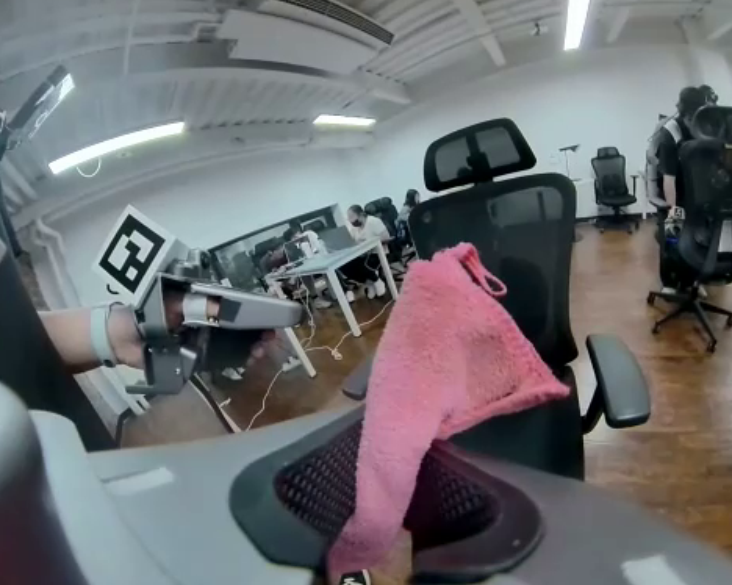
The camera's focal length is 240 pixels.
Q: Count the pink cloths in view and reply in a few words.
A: One pink cloth.
Q: Would you say the point at (515, 194) lies more than 0.4 metres from where the camera is? Answer in JSON.
A: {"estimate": true}
Q: What is the depth value of the pink cloth seen at (440, 362) in meters? Answer in JSON.
A: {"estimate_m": 0.086}
Q: Along the viewing direction, how far away is the point at (365, 449) in meters? Answer in JSON.
A: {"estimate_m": 0.080}
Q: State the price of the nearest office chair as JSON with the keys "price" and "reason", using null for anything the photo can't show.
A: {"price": null, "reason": "The photo can't show what the chair cost."}
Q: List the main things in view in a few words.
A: Cloth, office chairs, tables, people, a gripper with a square marker, cables, ceiling lights.
